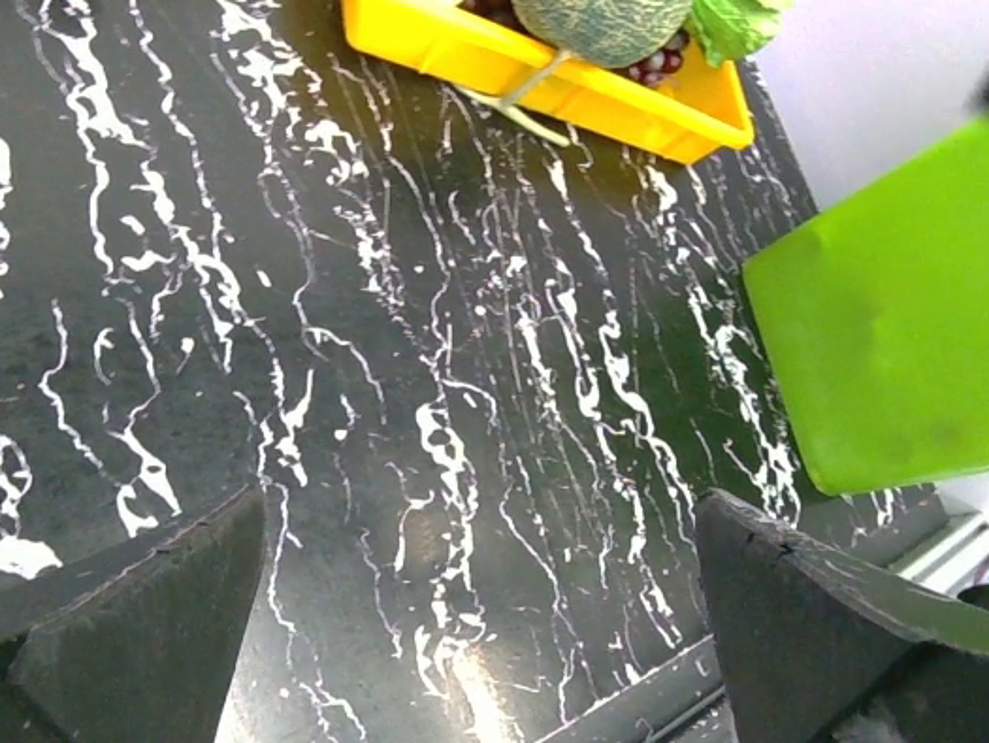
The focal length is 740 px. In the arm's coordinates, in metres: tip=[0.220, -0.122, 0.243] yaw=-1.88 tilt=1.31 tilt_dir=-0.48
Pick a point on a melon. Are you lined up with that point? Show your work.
Melon: at (605, 4)
Spot straight below the gripper: (196, 612)
Error right in the picture ≈ 0.149 m
Error up in the picture ≈ 0.347 m
Picture right, in the arm's axes = (cos(yaw), sin(yaw)) = (cos(-1.88), sin(-1.88)) = (-0.304, -0.953)
Picture up, in the arm's axes = (-sin(yaw), cos(yaw)) = (0.953, -0.304)
Move = error right × picture right + error up × picture up = 0.149 × (-0.304, -0.953) + 0.347 × (0.953, -0.304) = (0.285, -0.247) m
New position = tip + move = (0.220, -0.122) + (0.285, -0.247) = (0.505, -0.369) m
Length of the move = √(0.285² + (-0.247)²) = 0.377 m
Lined up (within 0.02 m)? 0.377 ≥ 0.02, so no
